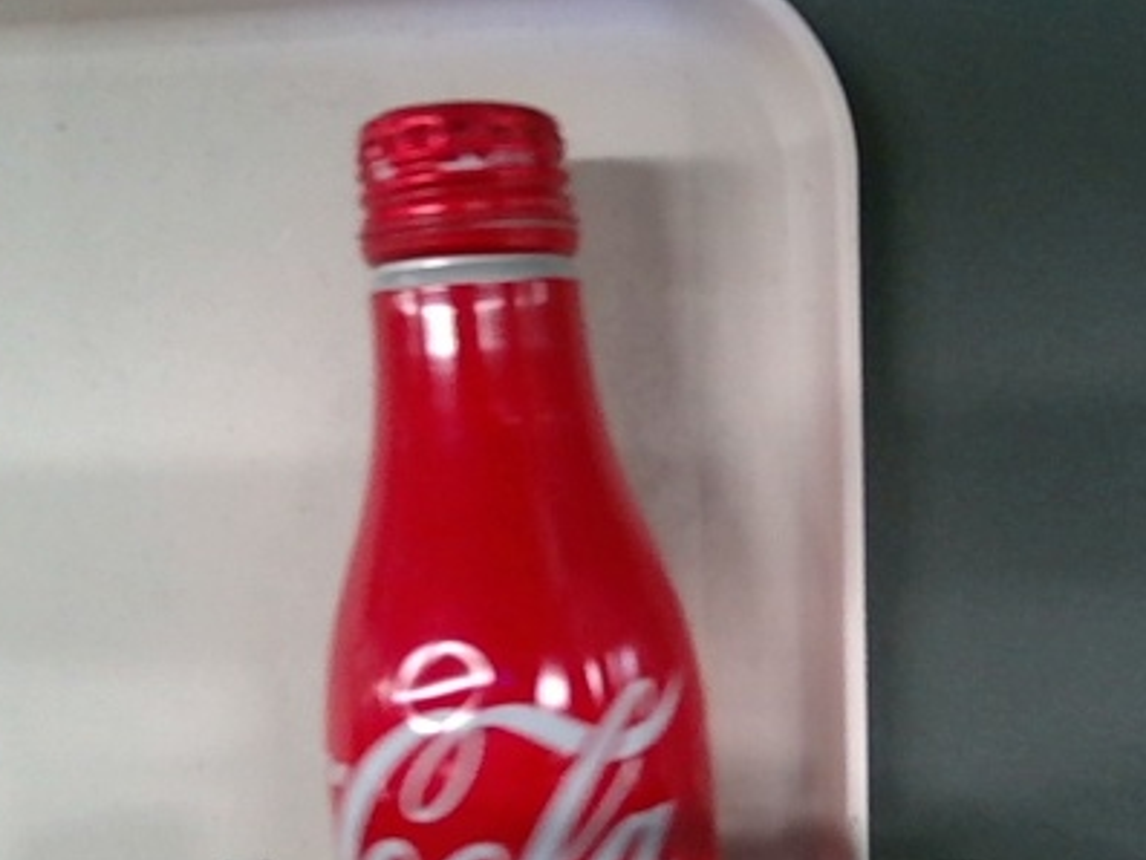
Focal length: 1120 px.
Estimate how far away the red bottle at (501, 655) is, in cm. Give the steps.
Actual size ≈ 4.5 cm
Opposite edges: (334, 670), (688, 640)
Size in the image = √((688 − 334)² + (670 − 640)²) = 355 px
Depth = focal length × actual size / size in the image = 1120 × 4.5 / 355 = 14.2 cm
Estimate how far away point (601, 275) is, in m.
0.18
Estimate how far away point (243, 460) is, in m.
0.18
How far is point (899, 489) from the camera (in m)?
0.18
